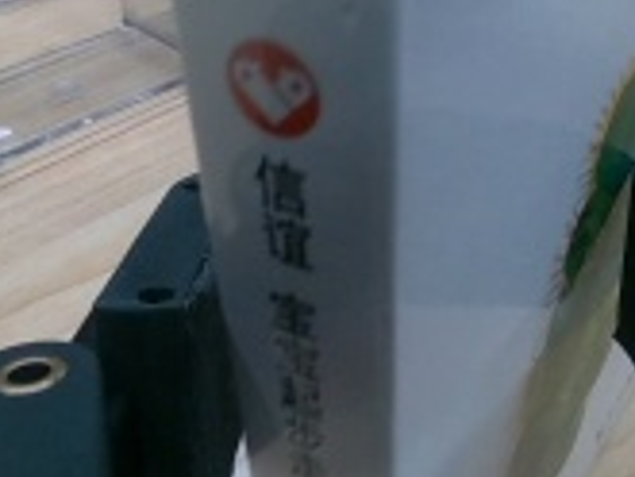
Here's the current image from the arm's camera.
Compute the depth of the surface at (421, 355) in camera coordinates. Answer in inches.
2.5 in
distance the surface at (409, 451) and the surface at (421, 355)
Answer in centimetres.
1.0 cm
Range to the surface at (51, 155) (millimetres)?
247 mm
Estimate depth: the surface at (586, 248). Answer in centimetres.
8.9 cm
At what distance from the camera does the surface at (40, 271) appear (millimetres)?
210 mm
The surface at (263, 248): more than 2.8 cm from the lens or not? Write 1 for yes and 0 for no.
1
